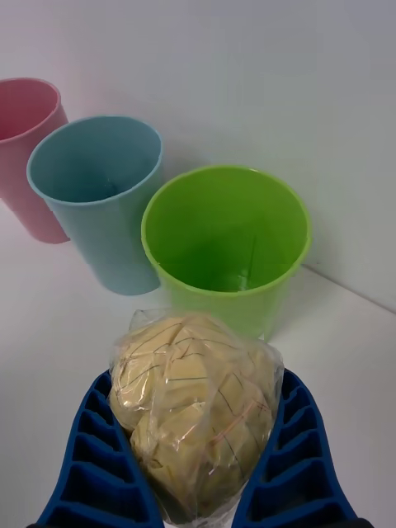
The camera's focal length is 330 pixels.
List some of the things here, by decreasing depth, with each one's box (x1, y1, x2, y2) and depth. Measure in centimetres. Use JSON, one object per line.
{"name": "pink plastic cup", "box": [0, 78, 68, 243], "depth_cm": 53.4}
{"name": "light blue plastic cup", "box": [27, 116, 163, 295], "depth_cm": 50.7}
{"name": "green plastic cup", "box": [142, 166, 311, 338], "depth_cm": 47.8}

